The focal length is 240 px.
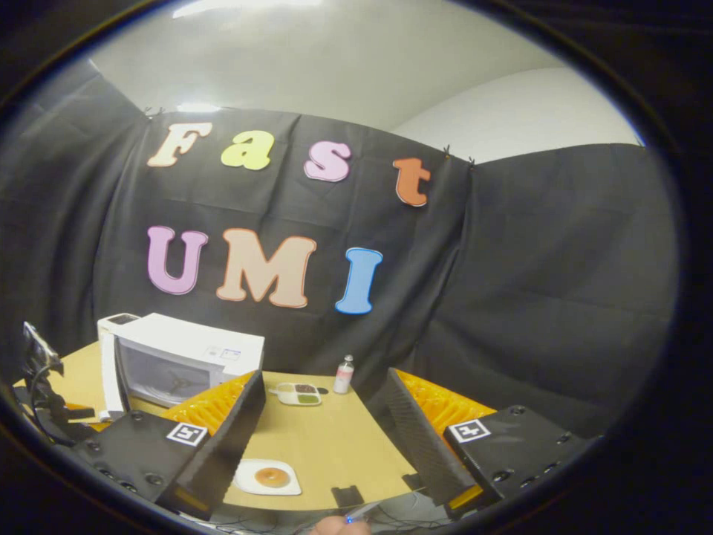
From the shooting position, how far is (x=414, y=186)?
1.032 m

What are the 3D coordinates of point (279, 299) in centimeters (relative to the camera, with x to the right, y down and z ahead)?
(-30.1, 14.5, 89.3)

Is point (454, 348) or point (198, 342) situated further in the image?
point (454, 348)

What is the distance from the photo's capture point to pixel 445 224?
42.44 inches

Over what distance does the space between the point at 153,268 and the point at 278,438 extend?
0.855m

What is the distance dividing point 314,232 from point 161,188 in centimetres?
72.7

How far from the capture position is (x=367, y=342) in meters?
1.023

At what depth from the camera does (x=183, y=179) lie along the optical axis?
2.438 ft

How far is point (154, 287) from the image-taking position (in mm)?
710

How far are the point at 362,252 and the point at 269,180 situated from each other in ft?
1.681

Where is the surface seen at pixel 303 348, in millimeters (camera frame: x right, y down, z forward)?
(-220, 392, 945)

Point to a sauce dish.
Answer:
(298, 394)

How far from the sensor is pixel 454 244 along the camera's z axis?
111.2cm

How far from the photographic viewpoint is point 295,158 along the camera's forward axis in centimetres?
88.9

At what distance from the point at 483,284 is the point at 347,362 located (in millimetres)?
678

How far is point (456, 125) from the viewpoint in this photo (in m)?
1.373

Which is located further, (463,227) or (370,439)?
(463,227)

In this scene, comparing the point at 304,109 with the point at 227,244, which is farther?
the point at 304,109
